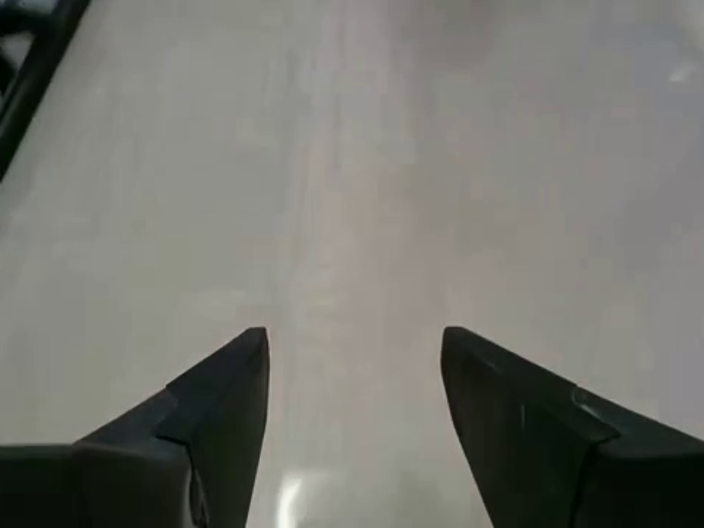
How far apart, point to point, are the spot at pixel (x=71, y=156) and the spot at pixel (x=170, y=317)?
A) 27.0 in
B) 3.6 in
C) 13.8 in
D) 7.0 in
D
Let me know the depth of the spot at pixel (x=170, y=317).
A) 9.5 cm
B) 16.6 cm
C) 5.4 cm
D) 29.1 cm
D
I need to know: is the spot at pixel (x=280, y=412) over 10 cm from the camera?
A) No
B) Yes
B
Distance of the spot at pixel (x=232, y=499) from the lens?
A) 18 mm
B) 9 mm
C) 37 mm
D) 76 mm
D
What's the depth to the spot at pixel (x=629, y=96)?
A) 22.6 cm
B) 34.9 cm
B
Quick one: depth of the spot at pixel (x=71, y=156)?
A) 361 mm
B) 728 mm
A
